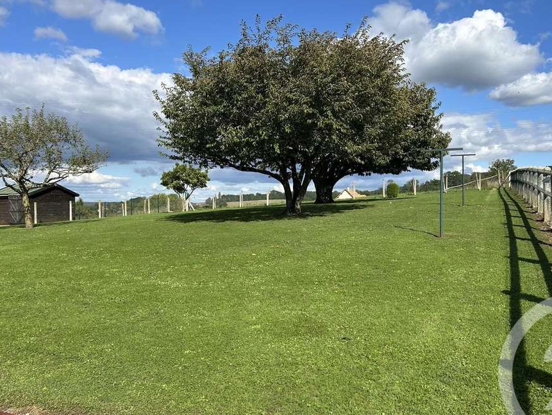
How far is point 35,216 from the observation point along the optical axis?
34.6m

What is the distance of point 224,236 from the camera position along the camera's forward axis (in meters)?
12.3

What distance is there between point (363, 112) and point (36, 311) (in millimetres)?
13302

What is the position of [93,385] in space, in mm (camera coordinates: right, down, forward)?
(-1495, 1465, 3475)

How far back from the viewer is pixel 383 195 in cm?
3907

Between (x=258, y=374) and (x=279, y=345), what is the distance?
1.89ft

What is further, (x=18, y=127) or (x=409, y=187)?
(x=409, y=187)

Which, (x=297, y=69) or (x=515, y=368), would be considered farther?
(x=297, y=69)

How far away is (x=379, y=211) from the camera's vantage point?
18.3 metres

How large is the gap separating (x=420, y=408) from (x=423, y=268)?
3994mm

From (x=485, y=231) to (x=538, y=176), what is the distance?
4.04m

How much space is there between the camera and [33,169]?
2284 centimetres

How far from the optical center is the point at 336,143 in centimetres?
1496

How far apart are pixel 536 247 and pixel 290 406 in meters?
6.71

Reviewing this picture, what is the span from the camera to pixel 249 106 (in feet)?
52.0

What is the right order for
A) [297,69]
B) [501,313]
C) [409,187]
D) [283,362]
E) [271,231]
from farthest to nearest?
[409,187], [297,69], [271,231], [501,313], [283,362]

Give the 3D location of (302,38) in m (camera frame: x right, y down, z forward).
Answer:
(1.06, -6.66, 16.33)

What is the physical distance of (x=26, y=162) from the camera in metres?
22.4

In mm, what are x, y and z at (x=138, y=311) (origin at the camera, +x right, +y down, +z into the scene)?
(-1745, 1315, 5338)

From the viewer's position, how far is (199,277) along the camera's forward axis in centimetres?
689

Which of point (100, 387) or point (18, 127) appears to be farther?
point (18, 127)

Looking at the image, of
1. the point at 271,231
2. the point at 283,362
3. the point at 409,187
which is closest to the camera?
the point at 283,362

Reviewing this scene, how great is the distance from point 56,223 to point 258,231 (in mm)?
23421
